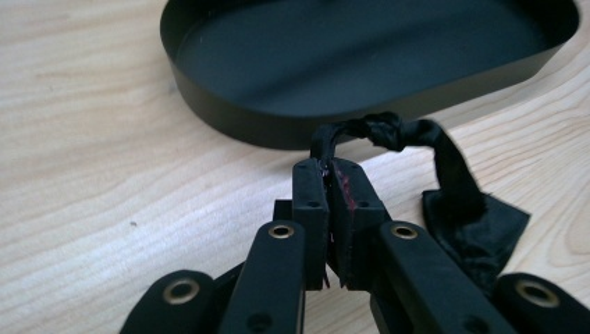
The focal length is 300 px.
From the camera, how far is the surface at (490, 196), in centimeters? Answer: 16.0 cm
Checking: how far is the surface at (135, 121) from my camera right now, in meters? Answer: 0.171 m
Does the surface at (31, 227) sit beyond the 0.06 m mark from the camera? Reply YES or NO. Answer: YES
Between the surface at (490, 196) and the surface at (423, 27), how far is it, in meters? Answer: 0.149 m
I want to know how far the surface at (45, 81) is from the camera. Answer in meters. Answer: 0.181 m
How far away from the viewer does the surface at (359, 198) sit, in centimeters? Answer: 8.2 cm
